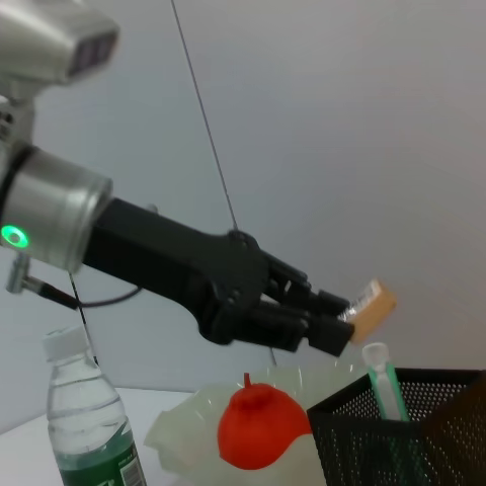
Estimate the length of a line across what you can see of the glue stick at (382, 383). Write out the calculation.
True span ≈ 1.6 cm
Opposite edges: (371, 387), (396, 380)
Span in pixels = √((396 − 371)² + (387 − 380)²) = 26 px
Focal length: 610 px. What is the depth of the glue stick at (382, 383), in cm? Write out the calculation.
Depth = focal length × true span / span in pixels = 610 × 1.6 / 26 = 37.5 cm
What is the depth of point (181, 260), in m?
0.348
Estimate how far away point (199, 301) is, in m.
0.353
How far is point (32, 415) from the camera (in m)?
0.967
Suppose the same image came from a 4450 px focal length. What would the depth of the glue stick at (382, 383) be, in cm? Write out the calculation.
Depth = focal length × true span / span in pixels = 4450 × 1.6 / 26 = 273.8 cm
